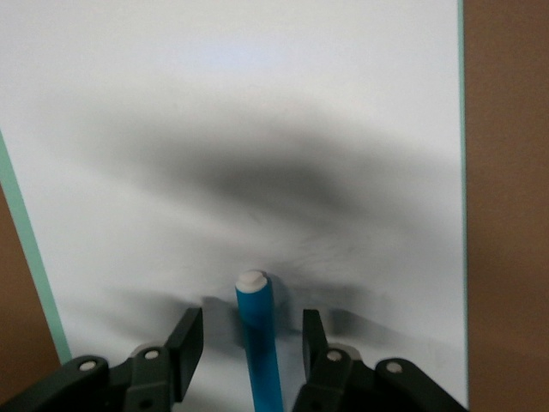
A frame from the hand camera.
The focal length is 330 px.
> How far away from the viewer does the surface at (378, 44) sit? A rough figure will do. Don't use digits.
Fourteen centimetres.
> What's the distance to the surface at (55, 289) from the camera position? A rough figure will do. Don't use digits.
Eighteen centimetres.
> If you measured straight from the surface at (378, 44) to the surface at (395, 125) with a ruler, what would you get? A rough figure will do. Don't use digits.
Four centimetres.
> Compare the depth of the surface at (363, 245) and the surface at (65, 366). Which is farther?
The surface at (363, 245).
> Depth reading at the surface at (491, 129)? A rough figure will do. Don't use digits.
Fifteen centimetres.
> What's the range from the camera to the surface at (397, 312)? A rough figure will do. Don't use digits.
Seventeen centimetres.
